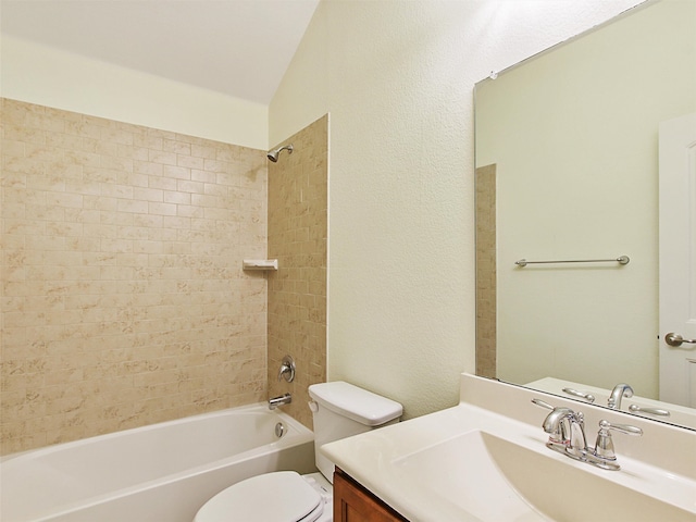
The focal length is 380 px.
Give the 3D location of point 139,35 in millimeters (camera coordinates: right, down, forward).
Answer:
(-1103, -1195, 2027)

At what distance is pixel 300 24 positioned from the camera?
2.15 meters

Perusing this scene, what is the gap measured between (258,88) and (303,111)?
1.69 feet

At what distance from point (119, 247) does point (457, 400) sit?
1934 millimetres

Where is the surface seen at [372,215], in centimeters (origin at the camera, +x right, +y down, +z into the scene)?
(11, -20, 166)

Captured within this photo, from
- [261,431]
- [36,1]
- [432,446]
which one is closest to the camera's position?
[432,446]

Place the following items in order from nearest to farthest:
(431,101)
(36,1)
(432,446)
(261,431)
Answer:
(432,446) → (431,101) → (36,1) → (261,431)

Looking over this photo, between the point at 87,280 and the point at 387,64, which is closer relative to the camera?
the point at 387,64

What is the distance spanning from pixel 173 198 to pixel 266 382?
1338 millimetres

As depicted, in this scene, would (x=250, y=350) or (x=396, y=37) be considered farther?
(x=250, y=350)

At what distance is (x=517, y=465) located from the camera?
0.92 m

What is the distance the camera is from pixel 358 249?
175cm

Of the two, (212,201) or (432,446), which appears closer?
(432,446)

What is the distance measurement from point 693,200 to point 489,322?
0.58 metres

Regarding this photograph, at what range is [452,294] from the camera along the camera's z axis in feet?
4.26

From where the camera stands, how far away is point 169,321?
2.28 m

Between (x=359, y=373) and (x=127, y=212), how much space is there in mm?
1573

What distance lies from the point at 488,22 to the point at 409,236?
733mm

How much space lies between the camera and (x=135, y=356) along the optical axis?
218 centimetres

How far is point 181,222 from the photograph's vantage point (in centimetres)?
232

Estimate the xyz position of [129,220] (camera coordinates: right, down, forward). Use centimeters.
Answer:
(-123, -23, 217)

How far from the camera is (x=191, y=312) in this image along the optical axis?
2.35m

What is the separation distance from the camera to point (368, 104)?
5.54ft
